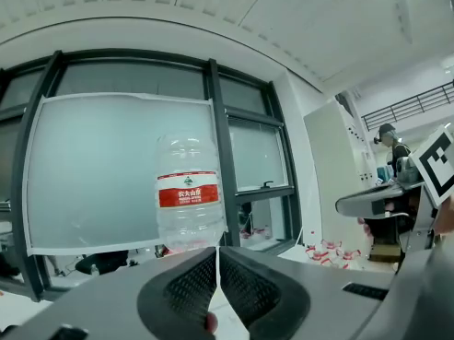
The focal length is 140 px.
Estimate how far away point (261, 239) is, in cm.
171.8
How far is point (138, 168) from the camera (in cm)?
91.3
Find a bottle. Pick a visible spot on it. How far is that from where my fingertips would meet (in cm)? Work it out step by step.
Where the fingertips would meet: pixel (223, 243), depth ~ 11.0 cm
Bottle: pixel (190, 210), depth ~ 40.0 cm
Ahead = object depth - fingertip depth = 40.0 - 11.0 = 29.0 cm
Right of the fingertips ~ -7.9 cm
Down from the fingertips ~ 3.7 cm
Total distance = sqrt(ahead**2 + right**2 + down**2) = sqrt(29.0**2 + (-7.9)**2 + 3.7**2) = 30.3 cm
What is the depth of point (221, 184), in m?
1.11
